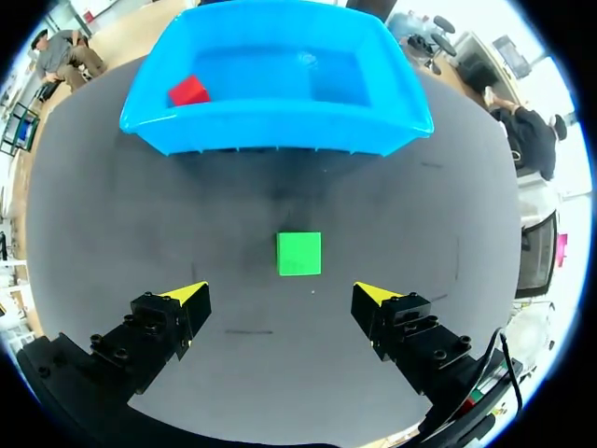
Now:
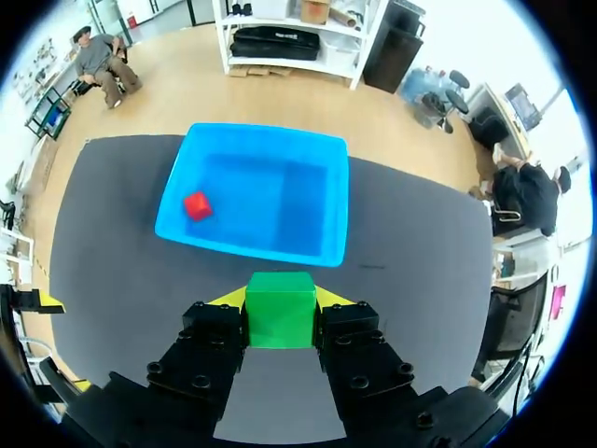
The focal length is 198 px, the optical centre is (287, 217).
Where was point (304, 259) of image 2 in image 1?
[388, 119]
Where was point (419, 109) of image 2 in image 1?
[405, 50]
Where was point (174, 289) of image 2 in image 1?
[160, 237]
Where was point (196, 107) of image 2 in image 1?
hidden
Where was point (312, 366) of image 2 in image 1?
hidden
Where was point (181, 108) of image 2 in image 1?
hidden
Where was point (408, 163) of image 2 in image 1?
hidden
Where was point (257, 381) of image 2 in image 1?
[317, 358]
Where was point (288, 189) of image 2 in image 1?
[314, 71]
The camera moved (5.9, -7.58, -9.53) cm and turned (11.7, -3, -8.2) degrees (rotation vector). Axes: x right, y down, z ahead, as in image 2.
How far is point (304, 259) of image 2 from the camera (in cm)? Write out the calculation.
Match in image 1: (388, 119)
Lens distortion: too large to triangulate
Depth ≈ 20.5 cm
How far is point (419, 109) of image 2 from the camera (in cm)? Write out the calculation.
Match in image 1: (405, 50)
Lens distortion: too large to triangulate
Depth ≈ 127.7 cm
